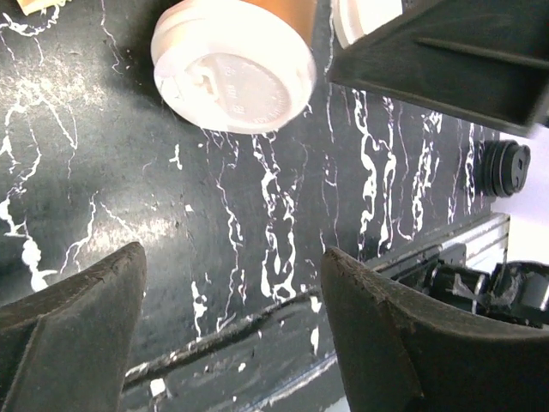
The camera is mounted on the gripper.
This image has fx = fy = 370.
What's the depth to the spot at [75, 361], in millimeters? approx. 82 mm
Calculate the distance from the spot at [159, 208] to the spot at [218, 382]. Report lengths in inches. approx. 5.8 in
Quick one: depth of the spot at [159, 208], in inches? approx. 9.1 in
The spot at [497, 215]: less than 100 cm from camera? yes
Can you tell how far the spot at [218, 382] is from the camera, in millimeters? approx. 283 mm
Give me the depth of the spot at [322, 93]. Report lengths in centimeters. approx. 32.9 cm
